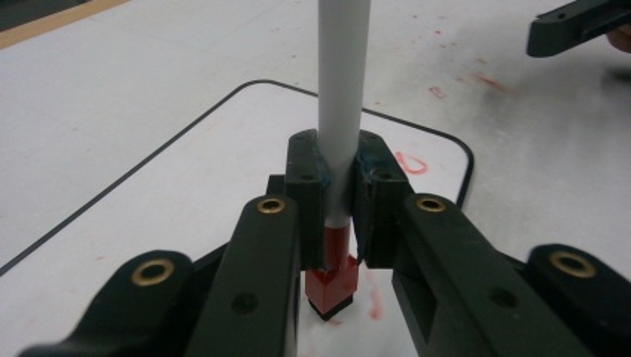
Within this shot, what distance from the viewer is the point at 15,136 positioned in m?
0.199

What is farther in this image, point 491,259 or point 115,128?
point 115,128

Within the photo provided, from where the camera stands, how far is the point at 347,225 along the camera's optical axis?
0.098 m

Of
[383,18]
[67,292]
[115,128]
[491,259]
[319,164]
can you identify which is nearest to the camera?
[491,259]

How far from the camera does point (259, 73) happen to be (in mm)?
251

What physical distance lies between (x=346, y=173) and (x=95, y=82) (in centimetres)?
23.9

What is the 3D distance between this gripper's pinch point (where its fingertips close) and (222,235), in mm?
68

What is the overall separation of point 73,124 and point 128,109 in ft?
0.110

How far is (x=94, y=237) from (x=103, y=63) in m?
0.183

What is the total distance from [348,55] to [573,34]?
149 millimetres

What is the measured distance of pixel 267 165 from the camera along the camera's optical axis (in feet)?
0.582

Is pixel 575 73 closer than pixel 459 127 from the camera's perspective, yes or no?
No

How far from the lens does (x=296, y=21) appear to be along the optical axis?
1.045 ft

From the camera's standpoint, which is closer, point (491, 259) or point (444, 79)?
point (491, 259)

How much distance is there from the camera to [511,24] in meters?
0.315

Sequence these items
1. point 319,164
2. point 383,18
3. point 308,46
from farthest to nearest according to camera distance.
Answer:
point 383,18 > point 308,46 > point 319,164

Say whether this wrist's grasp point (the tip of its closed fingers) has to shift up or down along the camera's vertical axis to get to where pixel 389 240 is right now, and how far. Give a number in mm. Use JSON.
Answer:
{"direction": "down", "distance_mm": 20}

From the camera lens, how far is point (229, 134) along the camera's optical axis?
196 mm

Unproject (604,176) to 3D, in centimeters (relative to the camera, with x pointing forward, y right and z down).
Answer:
(17.7, 16.0, -0.1)

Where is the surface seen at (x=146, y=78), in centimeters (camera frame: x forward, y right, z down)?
(24.5, -12.9, -7.7)

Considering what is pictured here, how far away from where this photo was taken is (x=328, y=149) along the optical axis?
89mm

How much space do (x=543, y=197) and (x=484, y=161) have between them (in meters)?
0.034

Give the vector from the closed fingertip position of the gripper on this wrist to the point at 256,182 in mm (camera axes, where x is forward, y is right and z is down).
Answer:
(62, -36, 6)

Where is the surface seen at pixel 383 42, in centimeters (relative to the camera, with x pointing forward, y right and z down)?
(28.8, 6.0, -12.2)

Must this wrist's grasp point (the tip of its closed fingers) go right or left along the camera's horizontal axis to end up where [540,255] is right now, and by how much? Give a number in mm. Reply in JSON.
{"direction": "right", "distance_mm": 36}

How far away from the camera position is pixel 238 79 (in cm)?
24.4

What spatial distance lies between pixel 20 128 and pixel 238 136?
14.2 cm
